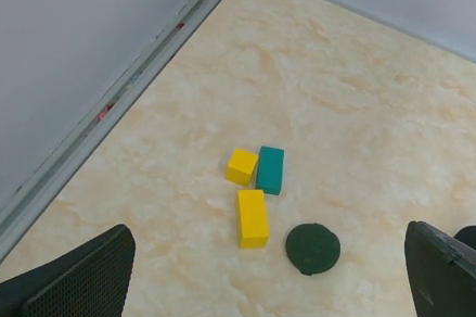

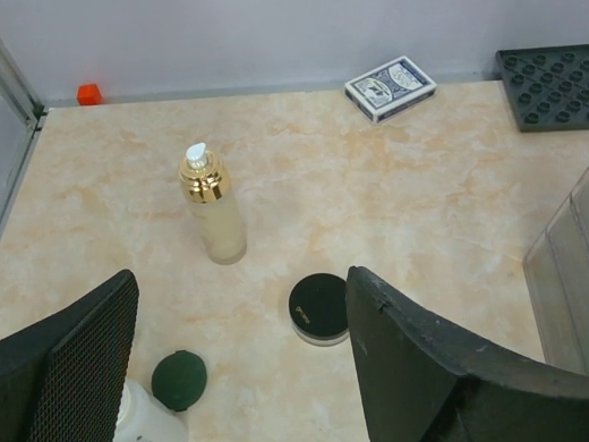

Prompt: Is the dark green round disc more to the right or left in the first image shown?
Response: right

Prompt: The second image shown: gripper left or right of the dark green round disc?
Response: right

